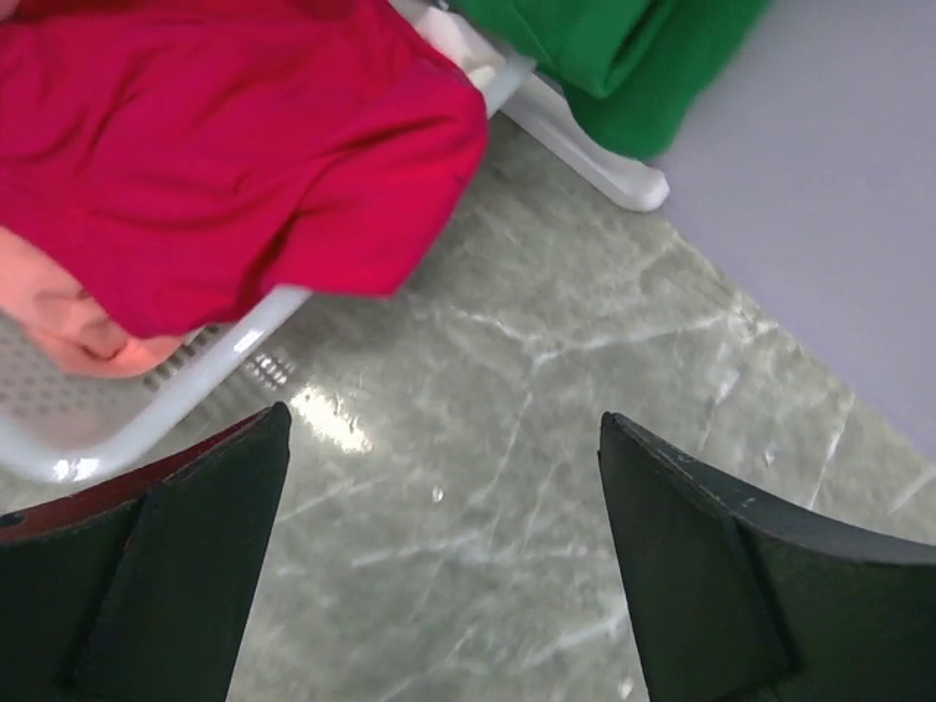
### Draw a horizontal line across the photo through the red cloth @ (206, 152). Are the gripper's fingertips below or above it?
The gripper's fingertips appear below the red cloth @ (206, 152) in the photo.

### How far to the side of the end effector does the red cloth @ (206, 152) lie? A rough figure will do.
That's 130 mm to the left.

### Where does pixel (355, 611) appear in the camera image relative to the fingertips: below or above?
Pixel (355, 611) appears below the fingertips in the camera image.

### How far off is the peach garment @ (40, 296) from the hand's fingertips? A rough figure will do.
My estimate: 263 mm.

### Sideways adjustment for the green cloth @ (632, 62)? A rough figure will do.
About 84 mm to the right, I think.

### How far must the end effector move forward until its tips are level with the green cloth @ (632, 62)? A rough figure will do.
The green cloth @ (632, 62) is 203 mm ahead.

